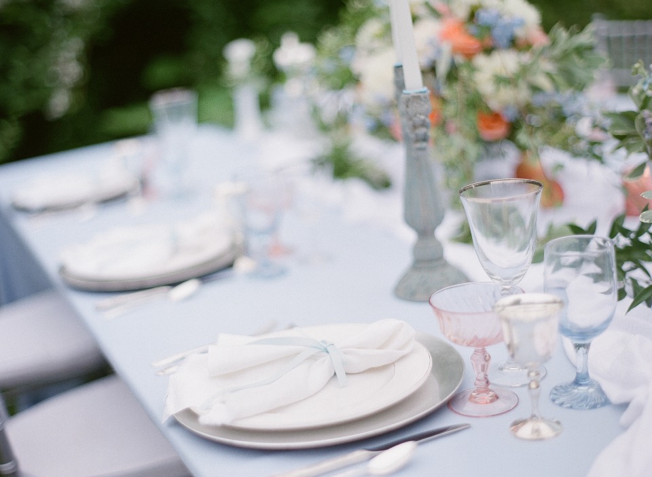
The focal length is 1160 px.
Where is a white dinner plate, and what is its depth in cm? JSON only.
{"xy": [354, 428], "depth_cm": 102.7}
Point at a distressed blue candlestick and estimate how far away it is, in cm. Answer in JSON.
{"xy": [420, 200], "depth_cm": 138.7}
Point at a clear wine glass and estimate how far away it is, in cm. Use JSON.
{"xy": [504, 242], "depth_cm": 109.3}
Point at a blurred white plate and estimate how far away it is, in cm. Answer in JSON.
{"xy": [346, 396], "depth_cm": 106.9}
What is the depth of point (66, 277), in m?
1.608
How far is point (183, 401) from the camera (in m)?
1.091
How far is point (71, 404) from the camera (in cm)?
160.7
